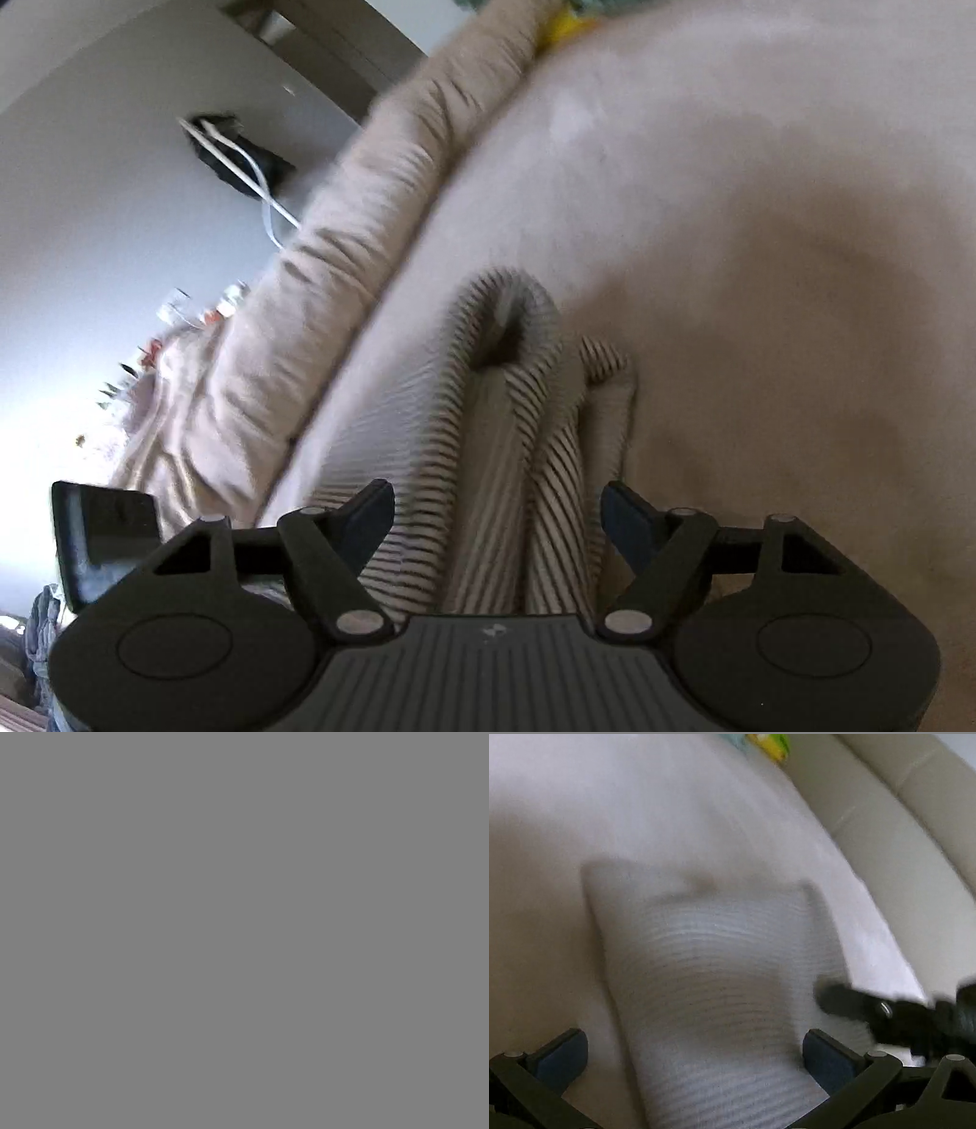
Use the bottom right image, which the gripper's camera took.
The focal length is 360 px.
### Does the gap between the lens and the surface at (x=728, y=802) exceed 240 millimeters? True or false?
True

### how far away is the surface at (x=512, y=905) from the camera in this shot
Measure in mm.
155 millimeters

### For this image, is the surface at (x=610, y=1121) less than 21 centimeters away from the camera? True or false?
True

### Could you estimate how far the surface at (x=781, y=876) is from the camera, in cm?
48.4 centimeters

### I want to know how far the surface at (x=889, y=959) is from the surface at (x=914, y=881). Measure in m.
0.373 meters

